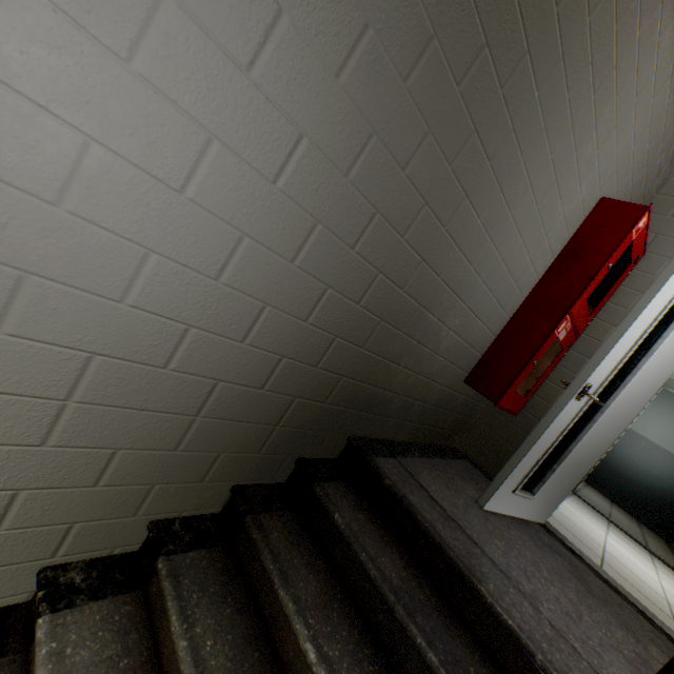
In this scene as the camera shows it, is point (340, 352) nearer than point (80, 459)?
No

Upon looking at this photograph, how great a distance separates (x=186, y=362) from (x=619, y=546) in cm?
505

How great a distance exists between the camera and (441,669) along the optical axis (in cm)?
114

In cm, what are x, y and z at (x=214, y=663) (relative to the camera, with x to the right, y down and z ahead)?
(-40, 106, 109)

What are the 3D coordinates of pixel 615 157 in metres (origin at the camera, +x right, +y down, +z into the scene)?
(1.79, -1.15, 2.16)

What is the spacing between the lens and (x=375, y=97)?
3.40 feet

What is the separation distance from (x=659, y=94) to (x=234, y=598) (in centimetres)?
355

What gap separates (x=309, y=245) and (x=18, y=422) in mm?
977

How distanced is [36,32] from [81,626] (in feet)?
5.33

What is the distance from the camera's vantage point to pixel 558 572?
79.4 inches

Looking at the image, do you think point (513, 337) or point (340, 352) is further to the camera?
point (513, 337)

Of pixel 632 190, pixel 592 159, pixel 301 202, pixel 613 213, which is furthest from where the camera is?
pixel 632 190

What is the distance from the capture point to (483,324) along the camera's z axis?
2.28 meters

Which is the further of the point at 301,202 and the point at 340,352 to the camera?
the point at 340,352

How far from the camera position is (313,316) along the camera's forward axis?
1343 millimetres

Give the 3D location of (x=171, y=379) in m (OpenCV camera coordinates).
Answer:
(-0.55, 0.14, 1.12)

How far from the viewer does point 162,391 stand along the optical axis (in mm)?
1121

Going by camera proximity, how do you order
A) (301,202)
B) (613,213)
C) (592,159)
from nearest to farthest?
1. (301,202)
2. (592,159)
3. (613,213)

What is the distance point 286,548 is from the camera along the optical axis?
144cm

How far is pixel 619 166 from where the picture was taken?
2266mm

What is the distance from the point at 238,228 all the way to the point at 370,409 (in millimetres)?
1315

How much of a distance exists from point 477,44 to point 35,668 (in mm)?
2421

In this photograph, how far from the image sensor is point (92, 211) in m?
0.78
